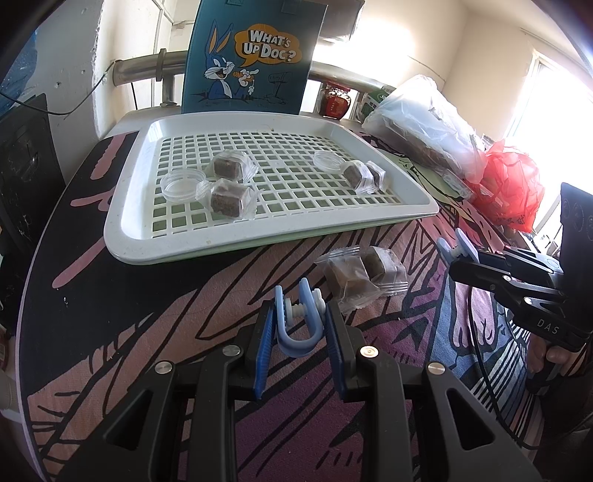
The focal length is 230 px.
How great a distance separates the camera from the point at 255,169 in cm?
22.0

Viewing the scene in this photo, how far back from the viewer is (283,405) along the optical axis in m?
0.100

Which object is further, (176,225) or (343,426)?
(176,225)

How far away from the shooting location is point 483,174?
369 mm

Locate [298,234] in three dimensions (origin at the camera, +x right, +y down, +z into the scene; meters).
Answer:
(0.000, -0.009, 0.141)

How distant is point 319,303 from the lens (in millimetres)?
118

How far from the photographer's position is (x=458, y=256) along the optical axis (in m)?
0.144

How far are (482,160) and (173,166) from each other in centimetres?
54.7

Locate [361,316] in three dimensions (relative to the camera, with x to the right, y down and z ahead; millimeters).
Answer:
(44, 47, 150)

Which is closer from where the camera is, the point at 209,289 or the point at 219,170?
the point at 209,289

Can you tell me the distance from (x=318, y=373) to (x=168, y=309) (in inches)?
3.83

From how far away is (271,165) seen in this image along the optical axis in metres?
0.240

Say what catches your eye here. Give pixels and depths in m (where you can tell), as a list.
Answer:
- blue U-shaped clip (296, 329)
- tray (122, 237): 0.103 m

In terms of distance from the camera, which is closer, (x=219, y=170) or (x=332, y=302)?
(x=332, y=302)

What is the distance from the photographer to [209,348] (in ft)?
0.367

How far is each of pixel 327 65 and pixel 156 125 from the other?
50.0cm

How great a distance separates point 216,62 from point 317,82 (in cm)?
32.7

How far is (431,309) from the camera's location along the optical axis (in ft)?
0.549
